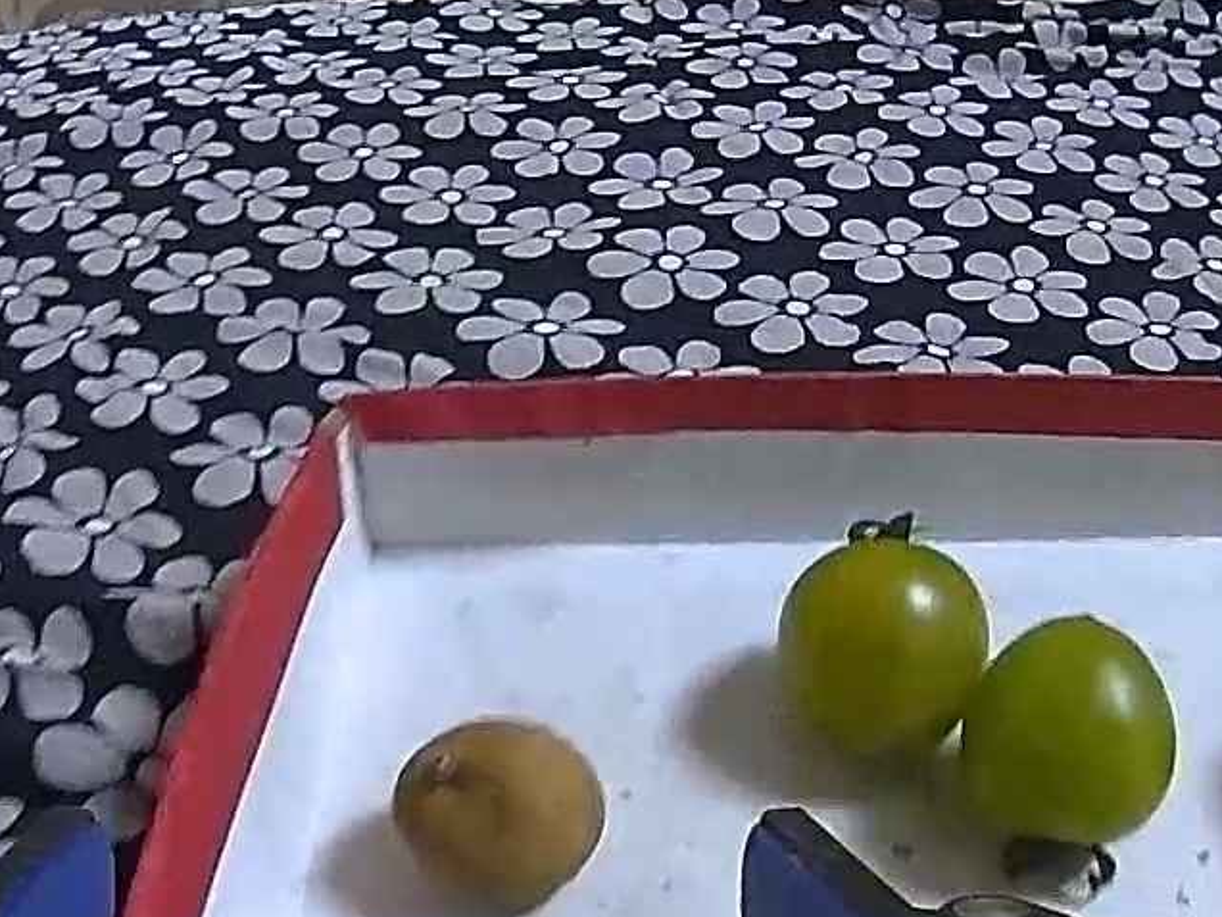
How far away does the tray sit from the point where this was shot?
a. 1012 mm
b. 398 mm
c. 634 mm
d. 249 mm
d

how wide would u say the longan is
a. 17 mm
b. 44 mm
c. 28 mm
c

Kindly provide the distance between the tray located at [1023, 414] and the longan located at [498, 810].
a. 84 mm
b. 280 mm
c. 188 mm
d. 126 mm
d

